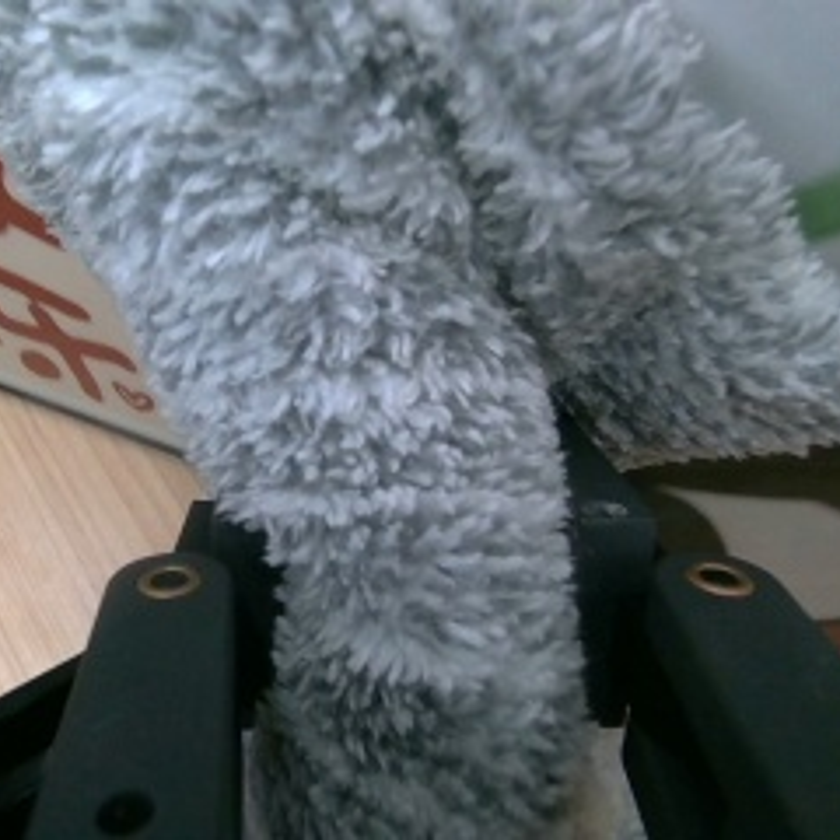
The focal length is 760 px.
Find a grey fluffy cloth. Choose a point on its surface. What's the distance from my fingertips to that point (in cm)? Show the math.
Where the fingertips would meet: pixel (397, 477), depth ≈ 11.2 cm
Grey fluffy cloth: pixel (414, 211), depth ≈ 7.0 cm
Forward = object depth - fingertip depth = 7.0 - 11.2 = -4.2 cm
Right of the fingertips ≈ -0.2 cm
Down from the fingertips ≈ -2.8 cm
Total distance = √(forward² + right² + down²) = √((-4.2)² + (-0.2)² + (-2.8)²) = 5.1 cm
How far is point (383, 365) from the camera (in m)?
0.071
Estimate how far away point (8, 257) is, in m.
0.168
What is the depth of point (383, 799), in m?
0.074
